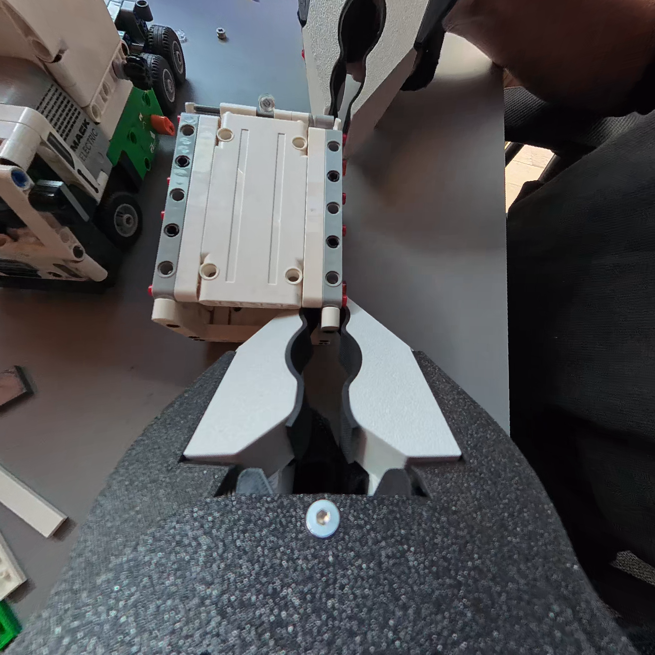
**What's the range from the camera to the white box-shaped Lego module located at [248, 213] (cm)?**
11.2 cm.

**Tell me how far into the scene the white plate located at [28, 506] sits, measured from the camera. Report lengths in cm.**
11.7 cm.

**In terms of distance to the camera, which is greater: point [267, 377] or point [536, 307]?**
Point [536, 307].

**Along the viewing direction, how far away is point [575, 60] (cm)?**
25.1 cm.

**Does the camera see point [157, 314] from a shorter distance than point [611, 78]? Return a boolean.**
True

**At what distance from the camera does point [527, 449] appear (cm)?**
26.9 cm.

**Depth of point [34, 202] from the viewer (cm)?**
9.8 cm.

